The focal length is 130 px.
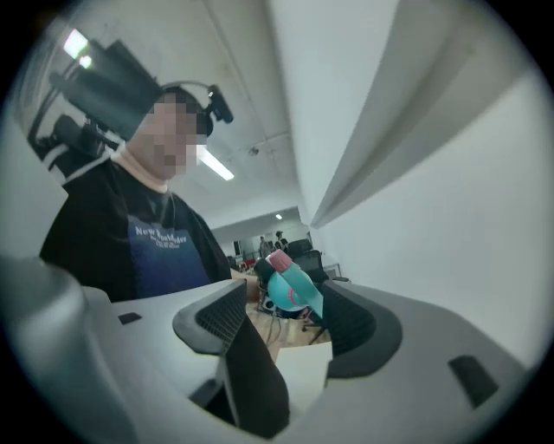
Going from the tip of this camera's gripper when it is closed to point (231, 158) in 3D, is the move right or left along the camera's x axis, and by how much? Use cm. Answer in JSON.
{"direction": "left", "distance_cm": 109.0}

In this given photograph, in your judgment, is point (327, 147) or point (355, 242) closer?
point (327, 147)

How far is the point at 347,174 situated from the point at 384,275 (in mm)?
612

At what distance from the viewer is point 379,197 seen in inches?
21.04

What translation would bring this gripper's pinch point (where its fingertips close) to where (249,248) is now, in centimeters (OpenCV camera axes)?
(-153.2, 143.8, 614.6)

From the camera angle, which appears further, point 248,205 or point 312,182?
point 248,205

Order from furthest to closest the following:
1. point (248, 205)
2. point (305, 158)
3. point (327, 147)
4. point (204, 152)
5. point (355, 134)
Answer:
point (248, 205), point (204, 152), point (305, 158), point (327, 147), point (355, 134)

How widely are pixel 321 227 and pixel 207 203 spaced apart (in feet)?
12.866

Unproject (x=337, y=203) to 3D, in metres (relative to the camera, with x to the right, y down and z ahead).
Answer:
(0.549, -0.146, 1.209)

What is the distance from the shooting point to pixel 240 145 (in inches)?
96.08

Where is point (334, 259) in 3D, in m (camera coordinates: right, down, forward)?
(0.858, 0.662, 1.947)

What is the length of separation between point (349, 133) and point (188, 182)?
445.6 cm

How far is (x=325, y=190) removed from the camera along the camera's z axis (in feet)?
2.856

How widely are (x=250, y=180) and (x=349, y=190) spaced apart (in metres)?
3.428

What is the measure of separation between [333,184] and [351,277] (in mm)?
1063

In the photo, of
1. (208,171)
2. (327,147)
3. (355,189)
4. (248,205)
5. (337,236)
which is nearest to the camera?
(327,147)

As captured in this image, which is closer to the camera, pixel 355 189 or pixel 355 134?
pixel 355 134

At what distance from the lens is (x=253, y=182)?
13.136ft

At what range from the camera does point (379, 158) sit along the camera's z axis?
452 millimetres

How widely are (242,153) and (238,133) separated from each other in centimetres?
46.0

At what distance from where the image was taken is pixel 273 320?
1736 millimetres

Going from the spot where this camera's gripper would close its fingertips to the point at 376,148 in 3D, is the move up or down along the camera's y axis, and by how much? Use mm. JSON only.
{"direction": "up", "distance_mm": 347}

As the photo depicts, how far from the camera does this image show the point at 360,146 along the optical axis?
1.368 ft

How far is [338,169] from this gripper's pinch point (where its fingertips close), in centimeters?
62.0

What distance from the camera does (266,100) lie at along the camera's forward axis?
4.941 feet

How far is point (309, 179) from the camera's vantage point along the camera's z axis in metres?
1.485

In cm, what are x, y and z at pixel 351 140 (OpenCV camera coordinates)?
(23.8, -26.3, 37.4)
